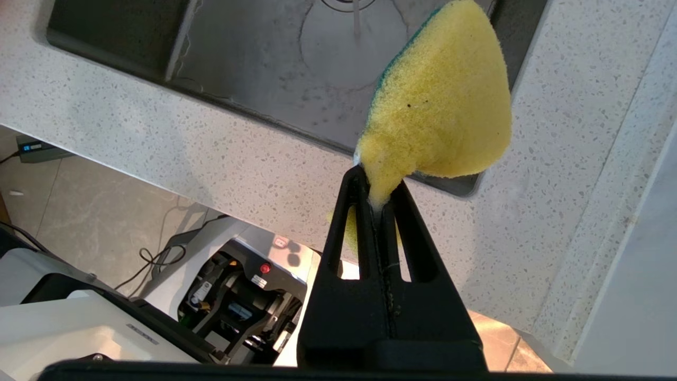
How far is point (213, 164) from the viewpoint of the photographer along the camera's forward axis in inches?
14.17

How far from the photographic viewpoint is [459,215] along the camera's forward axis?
0.339 metres

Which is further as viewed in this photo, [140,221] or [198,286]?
[140,221]

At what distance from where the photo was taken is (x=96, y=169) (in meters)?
1.380

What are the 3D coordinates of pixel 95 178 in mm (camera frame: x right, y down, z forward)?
(-998, -57, 1377)

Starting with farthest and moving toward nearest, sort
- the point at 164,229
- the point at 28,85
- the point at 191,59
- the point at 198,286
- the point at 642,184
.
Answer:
the point at 164,229
the point at 198,286
the point at 191,59
the point at 28,85
the point at 642,184

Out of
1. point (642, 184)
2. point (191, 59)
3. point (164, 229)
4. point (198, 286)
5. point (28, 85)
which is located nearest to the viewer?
point (642, 184)

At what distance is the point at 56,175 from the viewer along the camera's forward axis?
1384 mm

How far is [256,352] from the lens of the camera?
1074mm

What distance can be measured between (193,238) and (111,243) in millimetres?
536

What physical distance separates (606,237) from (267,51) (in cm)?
53.2

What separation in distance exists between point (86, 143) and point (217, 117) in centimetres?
15.3

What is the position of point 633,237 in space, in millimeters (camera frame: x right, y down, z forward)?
(250, 38, 285)

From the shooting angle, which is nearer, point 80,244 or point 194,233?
point 194,233

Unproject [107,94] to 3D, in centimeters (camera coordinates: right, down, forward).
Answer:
(-25.3, -10.7, 36.5)

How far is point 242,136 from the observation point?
0.356 m

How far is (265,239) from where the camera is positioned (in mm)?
1036

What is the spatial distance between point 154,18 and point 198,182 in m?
0.312

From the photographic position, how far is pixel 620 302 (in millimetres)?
277

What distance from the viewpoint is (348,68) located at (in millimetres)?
567

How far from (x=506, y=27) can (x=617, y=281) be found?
0.336 m

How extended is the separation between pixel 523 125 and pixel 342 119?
0.303 metres
